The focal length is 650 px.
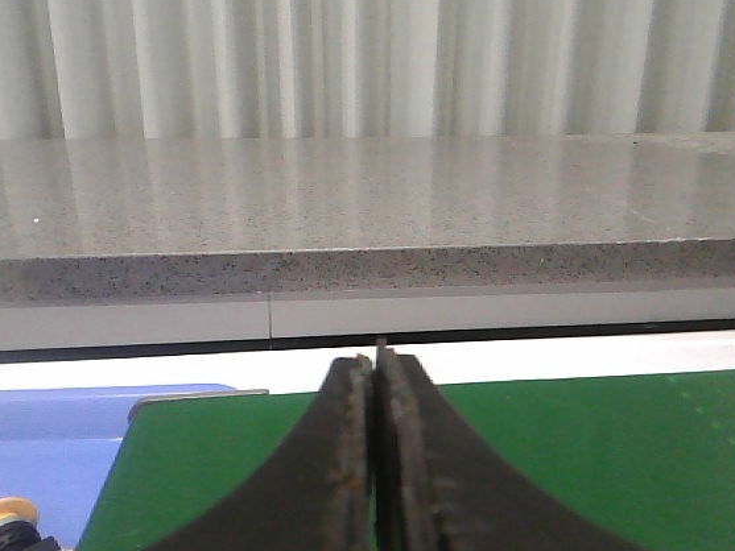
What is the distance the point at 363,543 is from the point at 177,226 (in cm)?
58.9

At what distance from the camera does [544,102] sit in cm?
106.8

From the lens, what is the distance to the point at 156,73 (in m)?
1.043

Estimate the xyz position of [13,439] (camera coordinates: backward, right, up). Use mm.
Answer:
(-459, -245, -114)

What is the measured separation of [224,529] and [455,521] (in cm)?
2.3

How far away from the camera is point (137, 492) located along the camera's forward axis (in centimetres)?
31.6

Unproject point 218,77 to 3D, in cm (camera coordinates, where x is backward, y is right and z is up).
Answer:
(-104.6, -24.3, 32.4)

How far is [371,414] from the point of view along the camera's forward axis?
0.370ft

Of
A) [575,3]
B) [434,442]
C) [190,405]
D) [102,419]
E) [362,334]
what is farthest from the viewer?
[575,3]

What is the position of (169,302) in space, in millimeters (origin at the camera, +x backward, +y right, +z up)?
(-571, -174, -23)

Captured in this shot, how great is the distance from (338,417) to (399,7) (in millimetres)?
1030

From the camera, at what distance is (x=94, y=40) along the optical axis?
103.2cm

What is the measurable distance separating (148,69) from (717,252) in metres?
0.861

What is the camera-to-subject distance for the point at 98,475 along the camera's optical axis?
425 mm

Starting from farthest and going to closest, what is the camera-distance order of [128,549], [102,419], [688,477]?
[102,419], [688,477], [128,549]

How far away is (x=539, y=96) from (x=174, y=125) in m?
0.612

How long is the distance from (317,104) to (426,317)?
1.970 feet

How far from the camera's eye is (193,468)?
0.331 meters

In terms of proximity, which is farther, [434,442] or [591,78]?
[591,78]

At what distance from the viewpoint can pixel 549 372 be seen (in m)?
0.548

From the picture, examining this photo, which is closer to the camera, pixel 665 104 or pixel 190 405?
pixel 190 405

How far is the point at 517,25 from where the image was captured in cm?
102.7

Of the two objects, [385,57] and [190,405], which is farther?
[385,57]
